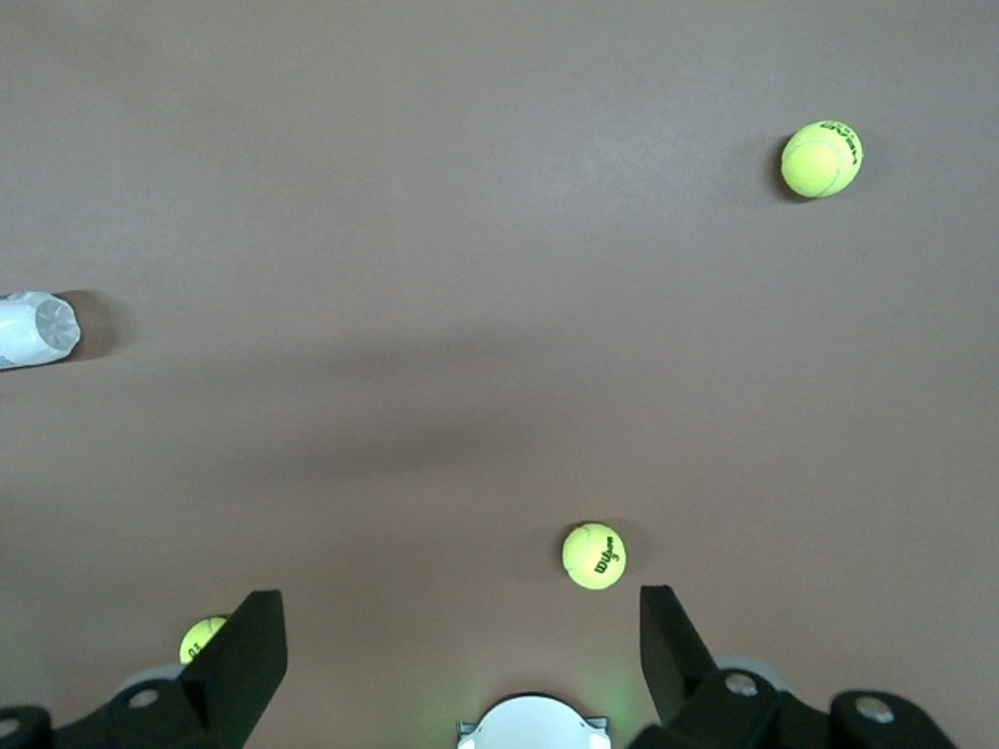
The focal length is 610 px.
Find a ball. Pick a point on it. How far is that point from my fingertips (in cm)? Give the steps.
Where the fingertips would meet: pixel (463, 596), depth ~ 16.4 cm
Ball: pixel (823, 155), depth ~ 53.0 cm
Ahead = object depth - fingertip depth = 53.0 - 16.4 = 36.6 cm
Right of the fingertips ~ 29.4 cm
Down from the fingertips ~ -25.6 cm
Distance = sqrt(ahead**2 + right**2 + down**2) = sqrt(36.6**2 + 29.4**2 + (-25.6)**2) = 53.5 cm
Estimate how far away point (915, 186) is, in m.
0.58
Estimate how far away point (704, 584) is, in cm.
69.0
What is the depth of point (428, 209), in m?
0.61
